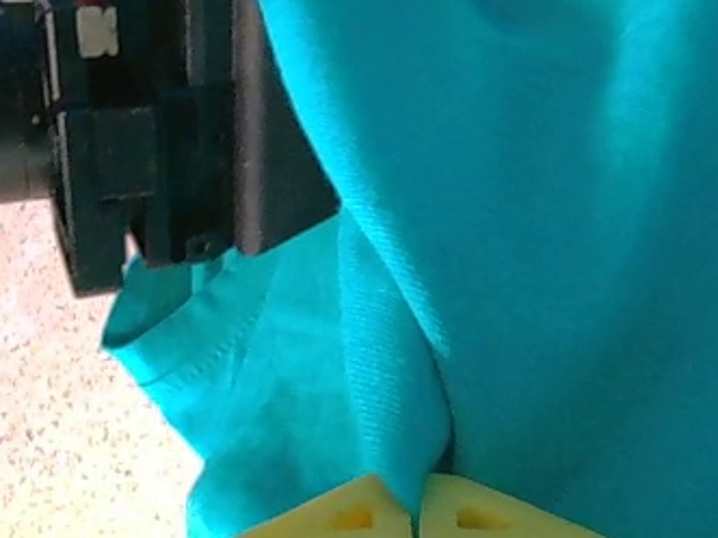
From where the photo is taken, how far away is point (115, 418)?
327 millimetres

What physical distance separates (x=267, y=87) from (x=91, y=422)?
210mm

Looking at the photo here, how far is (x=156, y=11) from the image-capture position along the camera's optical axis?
177mm

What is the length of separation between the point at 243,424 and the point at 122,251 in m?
0.08

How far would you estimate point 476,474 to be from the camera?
97mm

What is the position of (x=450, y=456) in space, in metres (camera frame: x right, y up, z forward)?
(0.010, -0.021, 0.096)

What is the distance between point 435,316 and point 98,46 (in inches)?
3.74

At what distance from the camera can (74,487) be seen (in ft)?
1.10

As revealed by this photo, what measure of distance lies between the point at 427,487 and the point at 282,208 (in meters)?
0.11

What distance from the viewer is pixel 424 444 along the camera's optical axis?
0.09m

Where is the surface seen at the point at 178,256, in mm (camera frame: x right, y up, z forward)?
(-38, 3, 183)

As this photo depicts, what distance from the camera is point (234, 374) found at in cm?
24.8

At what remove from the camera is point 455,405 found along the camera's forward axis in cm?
9.8

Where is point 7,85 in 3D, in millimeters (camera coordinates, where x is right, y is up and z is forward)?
(-69, 36, 168)

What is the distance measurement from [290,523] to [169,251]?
0.11m

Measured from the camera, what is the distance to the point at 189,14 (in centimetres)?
16.2

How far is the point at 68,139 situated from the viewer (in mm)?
155
